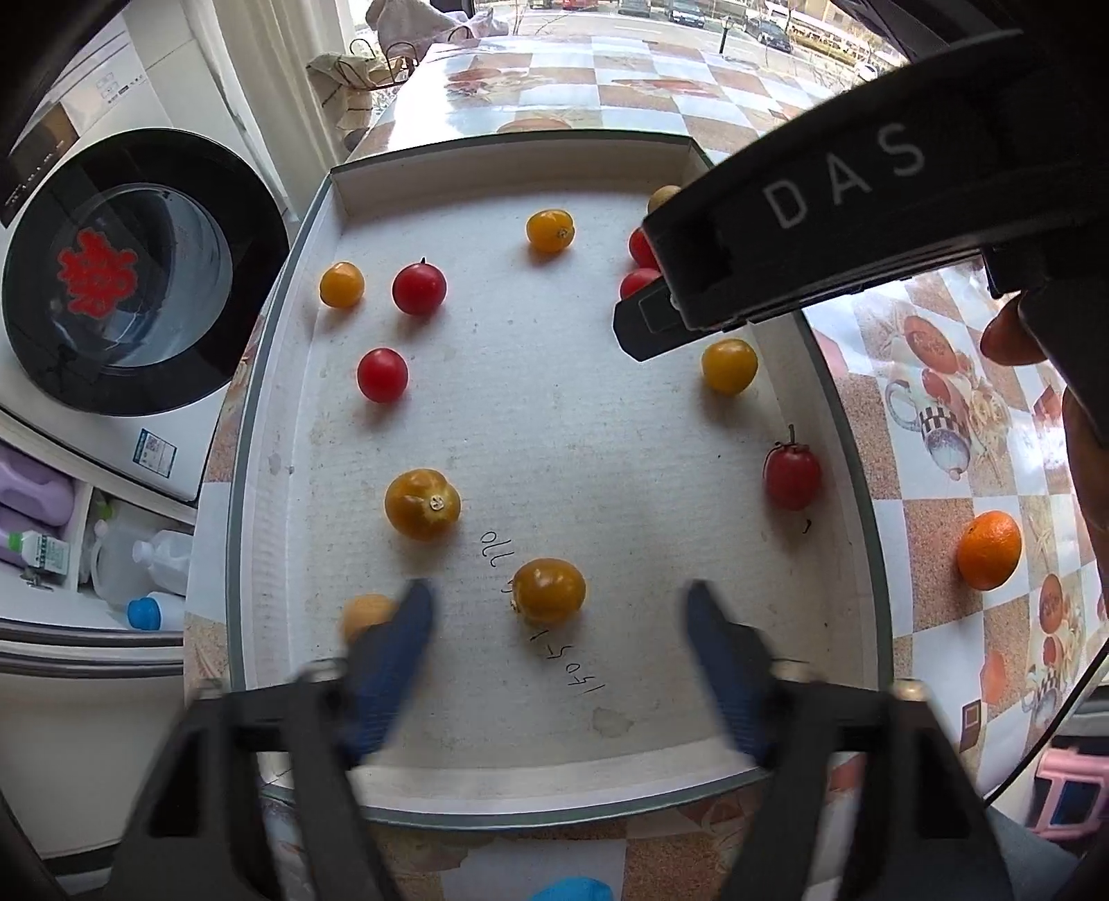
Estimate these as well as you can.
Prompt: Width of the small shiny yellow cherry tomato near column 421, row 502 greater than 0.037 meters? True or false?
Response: False

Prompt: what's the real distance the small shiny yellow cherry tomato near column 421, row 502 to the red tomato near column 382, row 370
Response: Approx. 0.055 meters

